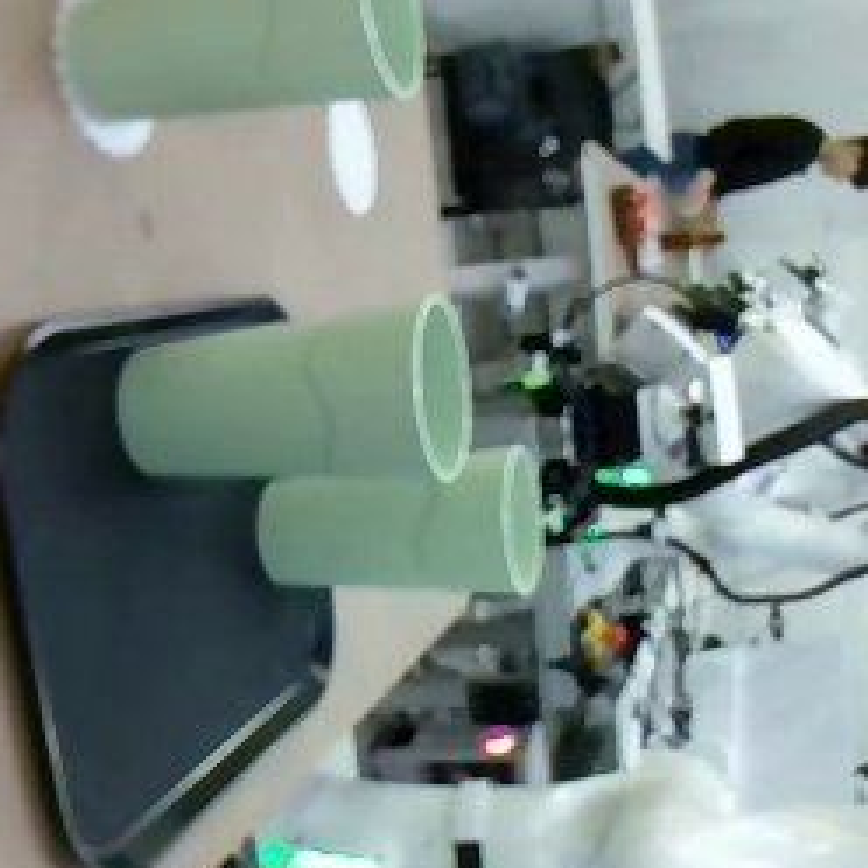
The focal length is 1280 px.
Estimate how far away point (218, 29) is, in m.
0.552
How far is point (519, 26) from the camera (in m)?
4.194
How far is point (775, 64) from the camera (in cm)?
496.1
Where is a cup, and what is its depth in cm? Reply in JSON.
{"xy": [365, 393], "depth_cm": 56.8}
